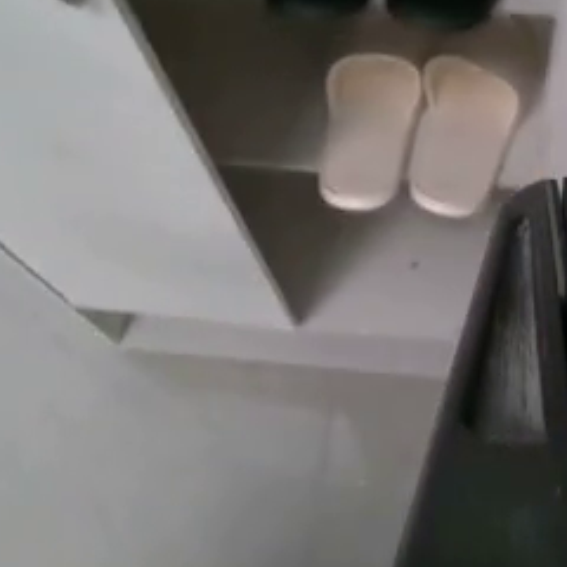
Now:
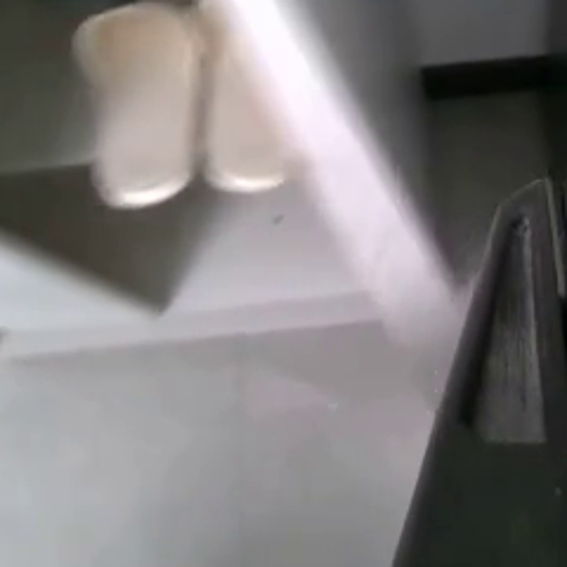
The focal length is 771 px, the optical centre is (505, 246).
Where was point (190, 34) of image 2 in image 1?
[422, 83]
